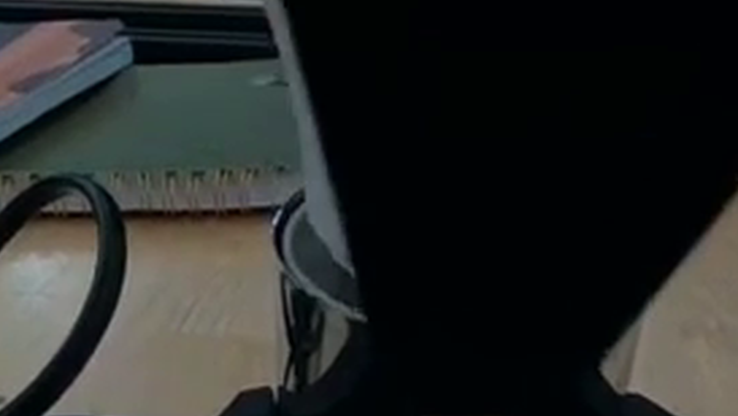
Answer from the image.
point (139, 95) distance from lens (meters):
0.340
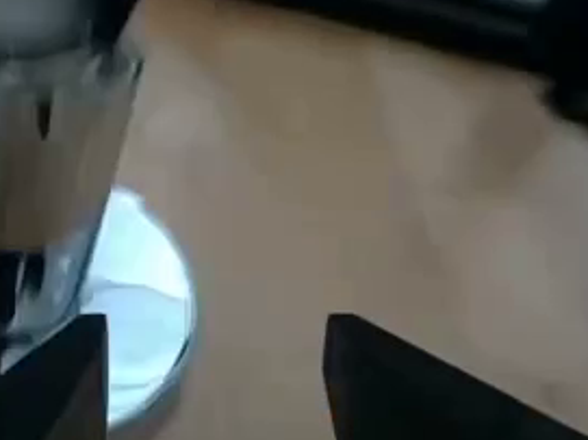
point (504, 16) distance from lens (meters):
0.440
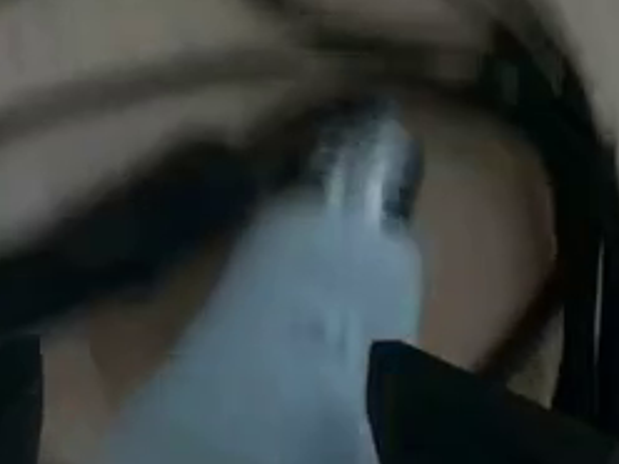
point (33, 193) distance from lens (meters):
0.156
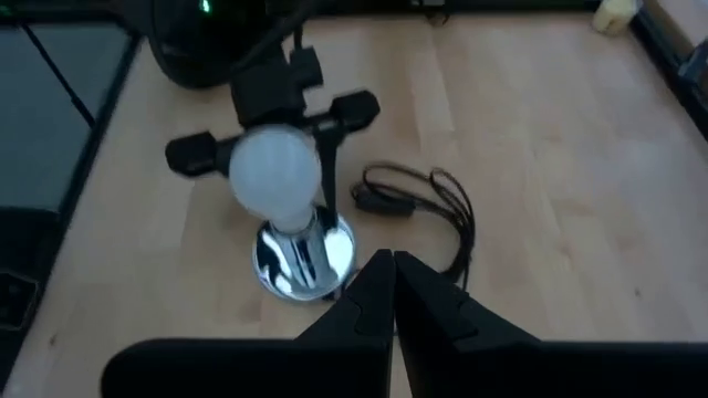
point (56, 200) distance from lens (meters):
0.386
